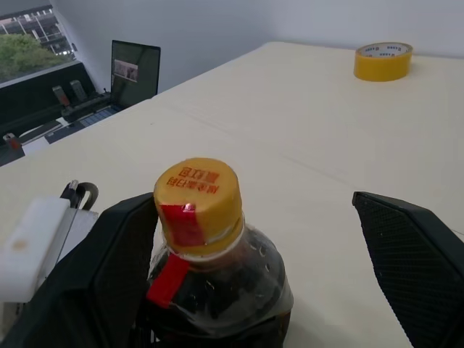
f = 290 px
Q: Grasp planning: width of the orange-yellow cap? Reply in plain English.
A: The estimated width of the orange-yellow cap is 0.027 metres.
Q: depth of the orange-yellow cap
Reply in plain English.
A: Along the camera's viewing axis, the orange-yellow cap is 0.091 metres out.
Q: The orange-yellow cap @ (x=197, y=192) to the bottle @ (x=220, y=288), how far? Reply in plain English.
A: The distance separating the orange-yellow cap @ (x=197, y=192) and the bottle @ (x=220, y=288) is roughly 0.041 metres.
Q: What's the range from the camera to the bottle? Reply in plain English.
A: The image puts the bottle at a depth of 0.108 metres.
